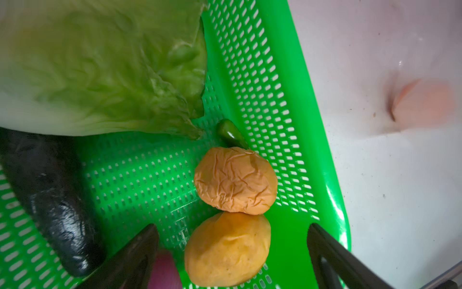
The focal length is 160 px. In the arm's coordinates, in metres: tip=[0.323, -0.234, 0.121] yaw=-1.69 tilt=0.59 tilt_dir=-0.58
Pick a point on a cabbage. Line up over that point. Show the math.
Cabbage: pixel (103, 64)
Spot straight below the gripper: (212, 203)
Offset right in the image ≈ -0.068 m
Offset up in the image ≈ 0.089 m
Image right, in the arm's axes = (cos(yaw), sin(yaw)) = (cos(-1.69), sin(-1.69)) = (-0.119, -0.993)
Image up, in the arm's axes = (-sin(yaw), cos(yaw)) = (0.993, -0.119)
Move = offset right × image right + offset up × image up = -0.068 × (-0.119, -0.993) + 0.089 × (0.993, -0.119) = (0.096, 0.057) m
Goal = tip + move = (0.323, -0.234) + (0.096, 0.057) = (0.419, -0.177) m
Distance to move = √(0.096² + 0.057²) = 0.112 m
Already lined up (within 0.02 m)? 0.112 ≥ 0.02, so no
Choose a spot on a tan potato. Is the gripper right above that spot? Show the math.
Tan potato: pixel (227, 250)
Spot straight below the gripper: (212, 203)
Offset right in the image ≈ 0.012 m
Offset up in the image ≈ -0.037 m
Image right, in the arm's axes = (cos(yaw), sin(yaw)) = (cos(-1.69), sin(-1.69)) = (-0.119, -0.993)
Image up, in the arm's axes = (-sin(yaw), cos(yaw)) = (0.993, -0.119)
Move = offset right × image right + offset up × image up = 0.012 × (-0.119, -0.993) + (-0.037) × (0.993, -0.119) = (-0.038, -0.008) m
Goal = tip + move = (0.323, -0.234) + (-0.038, -0.008) = (0.285, -0.242) m
Distance to move = √((-0.038)² + (-0.008)²) = 0.039 m
Lined up (within 0.02 m)? 0.039 ≥ 0.02, so no
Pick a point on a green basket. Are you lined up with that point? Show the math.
Green basket: pixel (138, 167)
Spot straight below the gripper: (212, 203)
Offset right in the image ≈ -0.072 m
Offset up in the image ≈ 0.031 m
Image right, in the arm's axes = (cos(yaw), sin(yaw)) = (cos(-1.69), sin(-1.69)) = (-0.119, -0.993)
Image up, in the arm's axes = (-sin(yaw), cos(yaw)) = (0.993, -0.119)
Move = offset right × image right + offset up × image up = -0.072 × (-0.119, -0.993) + 0.031 × (0.993, -0.119) = (0.039, 0.068) m
Goal = tip + move = (0.323, -0.234) + (0.039, 0.068) = (0.362, -0.166) m
Distance to move = √(0.039² + 0.068²) = 0.078 m
Lined up (within 0.02 m)? 0.078 ≥ 0.02, so no
